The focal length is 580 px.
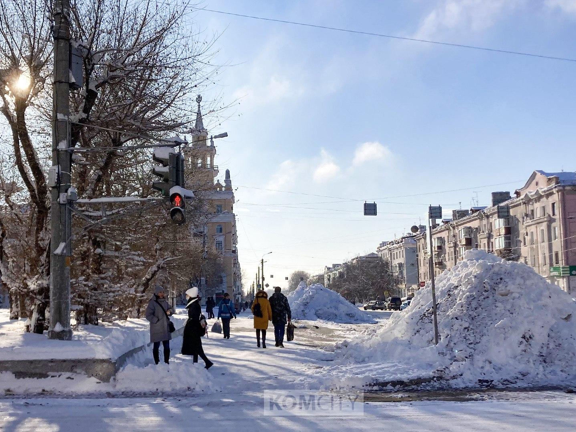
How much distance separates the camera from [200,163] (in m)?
28.6

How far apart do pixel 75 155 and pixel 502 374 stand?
377 inches

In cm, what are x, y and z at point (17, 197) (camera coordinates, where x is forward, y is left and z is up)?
(2130, 966, 66)

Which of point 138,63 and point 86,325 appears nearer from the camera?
point 138,63

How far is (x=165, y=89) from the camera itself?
15.6 metres

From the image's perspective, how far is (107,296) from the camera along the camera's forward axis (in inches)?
679

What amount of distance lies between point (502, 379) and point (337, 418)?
4432 mm

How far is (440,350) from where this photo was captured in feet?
38.6

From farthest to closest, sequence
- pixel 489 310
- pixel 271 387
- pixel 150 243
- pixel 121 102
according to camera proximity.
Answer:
pixel 150 243 → pixel 121 102 → pixel 489 310 → pixel 271 387

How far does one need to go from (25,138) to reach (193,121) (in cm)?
426

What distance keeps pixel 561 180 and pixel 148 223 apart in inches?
1831

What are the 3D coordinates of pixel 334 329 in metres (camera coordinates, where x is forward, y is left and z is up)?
(29.52, -2.37, -5.73)

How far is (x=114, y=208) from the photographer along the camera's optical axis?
65.4 feet

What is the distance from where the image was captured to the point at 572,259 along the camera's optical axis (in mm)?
54283

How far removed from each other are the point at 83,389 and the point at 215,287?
6343cm

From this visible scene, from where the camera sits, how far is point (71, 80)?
11.4 meters

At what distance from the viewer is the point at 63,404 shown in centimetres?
851

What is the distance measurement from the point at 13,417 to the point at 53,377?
2394mm

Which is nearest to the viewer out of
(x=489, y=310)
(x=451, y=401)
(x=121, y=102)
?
(x=451, y=401)

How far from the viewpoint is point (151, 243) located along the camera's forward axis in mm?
27973

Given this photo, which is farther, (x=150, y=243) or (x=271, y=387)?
(x=150, y=243)

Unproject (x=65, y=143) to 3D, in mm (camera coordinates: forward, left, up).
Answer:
(11326, 4233, 1375)

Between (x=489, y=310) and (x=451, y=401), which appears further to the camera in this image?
(x=489, y=310)
